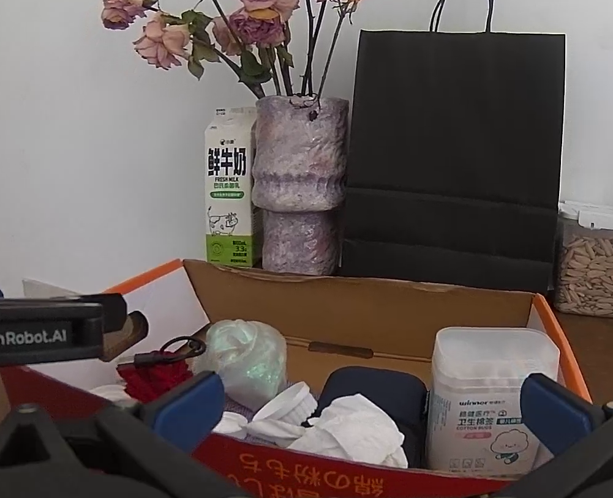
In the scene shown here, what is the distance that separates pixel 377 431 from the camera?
0.20 metres

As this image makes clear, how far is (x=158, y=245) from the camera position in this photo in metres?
0.85

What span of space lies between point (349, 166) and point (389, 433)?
39.5 cm

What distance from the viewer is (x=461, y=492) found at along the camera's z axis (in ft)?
0.46

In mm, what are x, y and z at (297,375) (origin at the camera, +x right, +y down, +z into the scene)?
(-9, 101, 355)

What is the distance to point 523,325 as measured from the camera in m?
0.34

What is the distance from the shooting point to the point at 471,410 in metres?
0.21

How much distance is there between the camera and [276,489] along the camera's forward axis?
16.9 centimetres

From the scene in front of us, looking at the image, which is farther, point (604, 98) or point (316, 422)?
point (604, 98)

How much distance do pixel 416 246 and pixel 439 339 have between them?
30.9cm

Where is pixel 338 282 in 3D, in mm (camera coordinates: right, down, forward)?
(27, 28, 383)

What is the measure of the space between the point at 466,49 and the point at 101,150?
740mm

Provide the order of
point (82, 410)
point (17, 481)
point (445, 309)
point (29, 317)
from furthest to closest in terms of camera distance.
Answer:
1. point (445, 309)
2. point (82, 410)
3. point (29, 317)
4. point (17, 481)

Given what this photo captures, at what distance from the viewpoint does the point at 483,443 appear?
209 mm

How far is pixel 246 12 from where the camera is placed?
457 mm

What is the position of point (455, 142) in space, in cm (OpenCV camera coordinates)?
(16.7, -12.3, 48.9)

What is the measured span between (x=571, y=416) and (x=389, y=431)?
4.72 inches

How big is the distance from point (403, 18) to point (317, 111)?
202mm

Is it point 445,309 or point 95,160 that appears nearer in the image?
point 445,309

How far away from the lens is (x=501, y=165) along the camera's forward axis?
1.529 feet

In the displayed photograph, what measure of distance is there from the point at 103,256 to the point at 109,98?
1.098ft

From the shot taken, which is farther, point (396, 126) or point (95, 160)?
point (95, 160)

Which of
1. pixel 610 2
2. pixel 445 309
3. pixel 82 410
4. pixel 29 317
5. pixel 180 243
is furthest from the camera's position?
pixel 180 243
